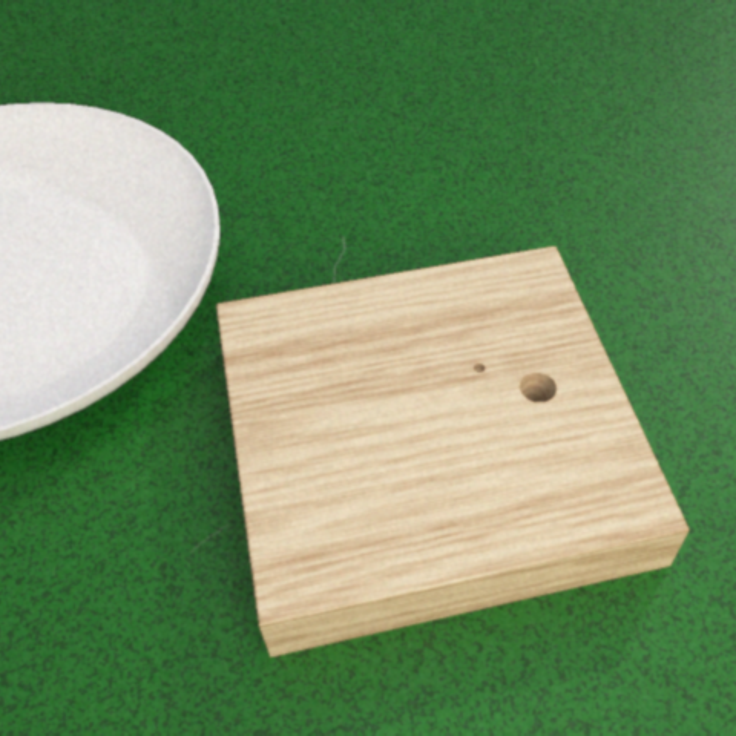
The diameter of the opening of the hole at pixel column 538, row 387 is 0.5 in.
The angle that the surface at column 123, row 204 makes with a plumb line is 74°.
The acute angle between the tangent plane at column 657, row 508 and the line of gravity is 90°.
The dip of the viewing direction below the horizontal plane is 52°.
